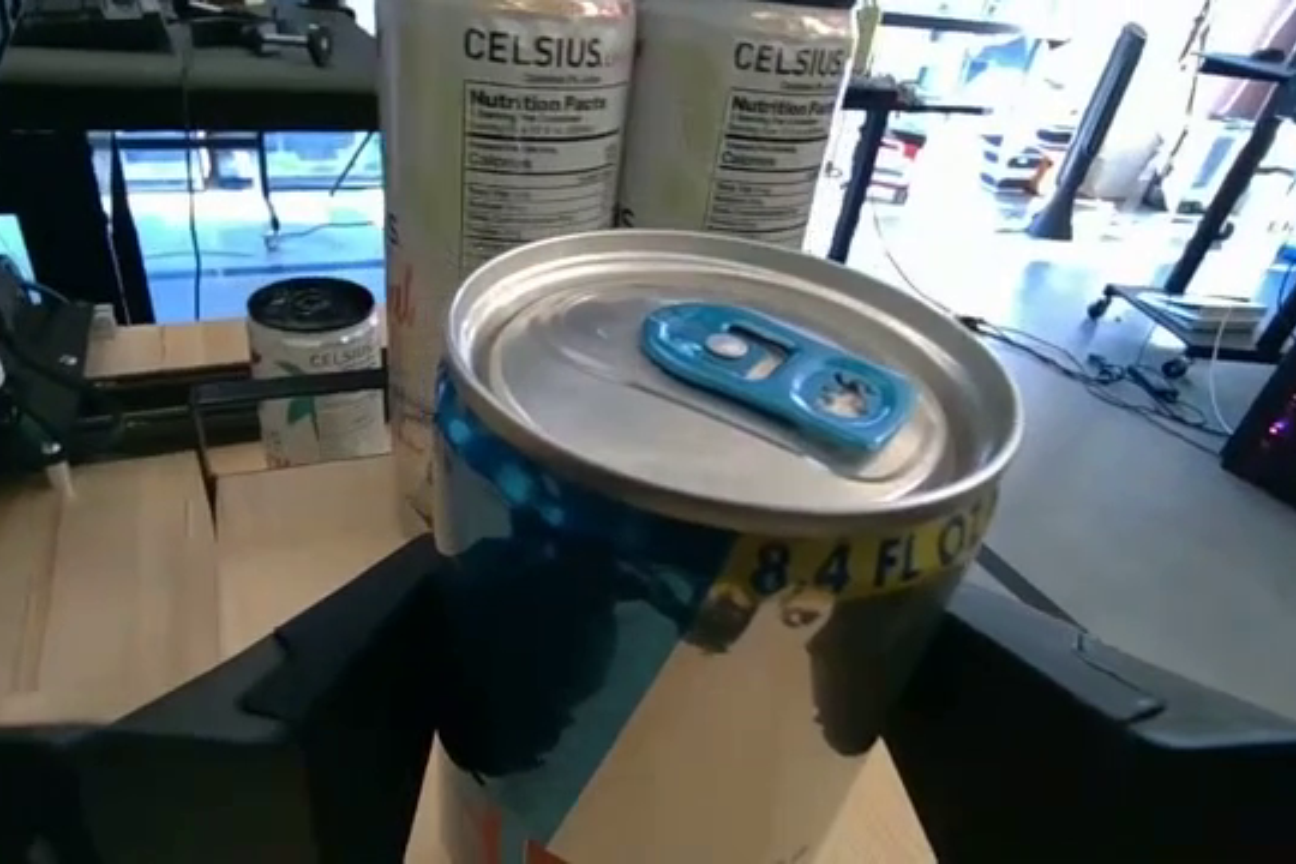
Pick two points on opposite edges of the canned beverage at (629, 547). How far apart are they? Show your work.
True size ≈ 5.1 cm
Endpoints: (440, 547), (978, 547)
Apparent size = 978 - 440 = 538 px
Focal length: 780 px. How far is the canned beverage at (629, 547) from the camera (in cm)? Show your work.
Depth = focal length · true size / apparent size = 780 · 5.1 / 538 = 7.4 cm
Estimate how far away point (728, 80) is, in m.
0.17
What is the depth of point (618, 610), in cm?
6.6
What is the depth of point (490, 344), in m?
0.08
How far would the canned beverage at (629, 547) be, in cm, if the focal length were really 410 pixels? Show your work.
Depth = focal length · true size / apparent size = 410 · 5.1 / 538 = 3.9 cm
